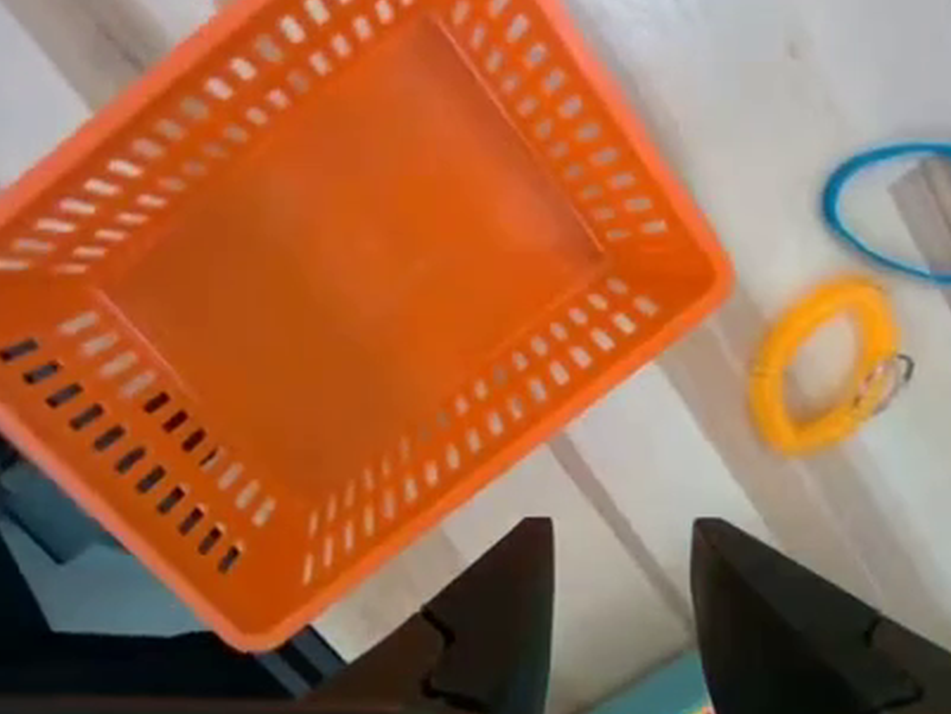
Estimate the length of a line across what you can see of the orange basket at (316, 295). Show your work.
Physical size: about 15.0 cm
Edge pixels: (67, 491), (592, 57)
Size in the image = sqrt((592 - 67)^2 + (491 - 57)^2) = 681 px
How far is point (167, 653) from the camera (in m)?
0.251
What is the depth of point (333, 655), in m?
0.257
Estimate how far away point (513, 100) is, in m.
0.209
